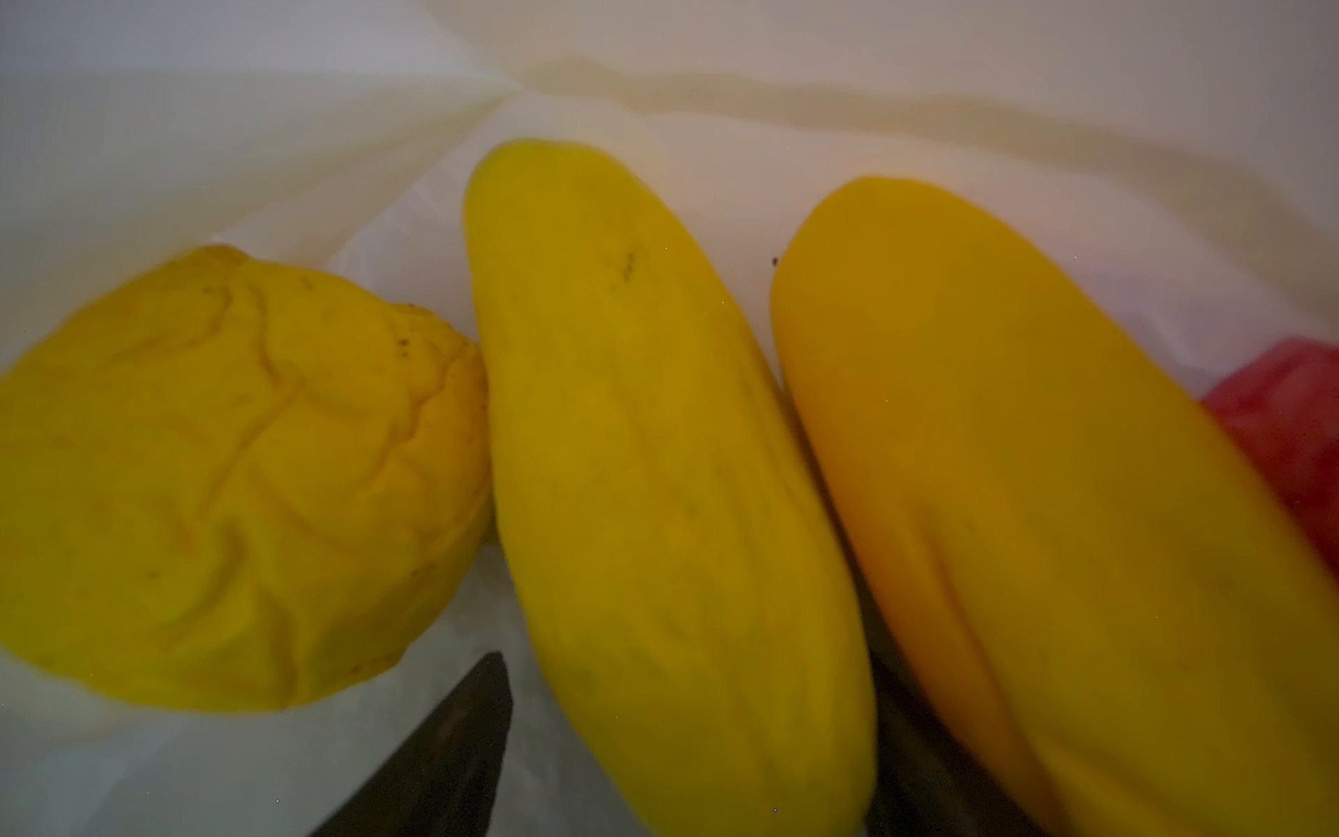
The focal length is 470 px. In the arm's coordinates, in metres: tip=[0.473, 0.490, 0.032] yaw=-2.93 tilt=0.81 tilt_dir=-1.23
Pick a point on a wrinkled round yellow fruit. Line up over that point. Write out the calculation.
Wrinkled round yellow fruit: pixel (232, 479)
Where the gripper would land: (678, 671)
Gap right in the picture ≈ -0.053 m
Gap up in the picture ≈ 0.028 m
Picture right, in the arm's axes = (cos(yaw), sin(yaw)) = (cos(-2.93), sin(-2.93)) = (-0.978, -0.210)
Picture up, in the arm's axes = (-sin(yaw), cos(yaw)) = (0.210, -0.978)
Move = gap right · picture right + gap up · picture up = -0.053 · (-0.978, -0.210) + 0.028 · (0.210, -0.978) = (0.058, -0.016) m
Target = tip + move = (0.473, 0.490) + (0.058, -0.016) = (0.531, 0.474) m
Distance to move = √(0.058² + (-0.016)²) = 0.060 m
Lined up before the move (within 0.02 m)? 0.060 ≥ 0.02, so no
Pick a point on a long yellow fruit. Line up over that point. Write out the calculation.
Long yellow fruit: pixel (651, 471)
Where the gripper would land: (678, 671)
Gap right in the picture ≈ 0.001 m
Gap up in the picture ≈ 0.030 m
Picture right, in the arm's axes = (cos(yaw), sin(yaw)) = (cos(-2.93), sin(-2.93)) = (-0.978, -0.210)
Picture up, in the arm's axes = (-sin(yaw), cos(yaw)) = (0.210, -0.978)
Move = gap right · picture right + gap up · picture up = 0.001 · (-0.978, -0.210) + 0.030 · (0.210, -0.978) = (0.005, -0.030) m
Target = tip + move = (0.473, 0.490) + (0.005, -0.030) = (0.478, 0.460) m
Distance to move = √(0.005² + (-0.030)²) = 0.030 m
Lined up before the move (within 0.02 m)? 0.030 ≥ 0.02, so no
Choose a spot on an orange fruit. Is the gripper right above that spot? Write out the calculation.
Orange fruit: pixel (1052, 508)
Where the gripper would land: (678, 671)
Gap right in the picture ≈ 0.057 m
Gap up in the picture ≈ 0.027 m
Picture right, in the arm's axes = (cos(yaw), sin(yaw)) = (cos(-2.93), sin(-2.93)) = (-0.978, -0.210)
Picture up, in the arm's axes = (-sin(yaw), cos(yaw)) = (0.210, -0.978)
Move = gap right · picture right + gap up · picture up = 0.057 · (-0.978, -0.210) + 0.027 · (0.210, -0.978) = (-0.050, -0.038) m
Target = tip + move = (0.473, 0.490) + (-0.050, -0.038) = (0.423, 0.452) m
Distance to move = √((-0.050)² + (-0.038)²) = 0.063 m
Lined up (within 0.02 m)? 0.063 ≥ 0.02, so no
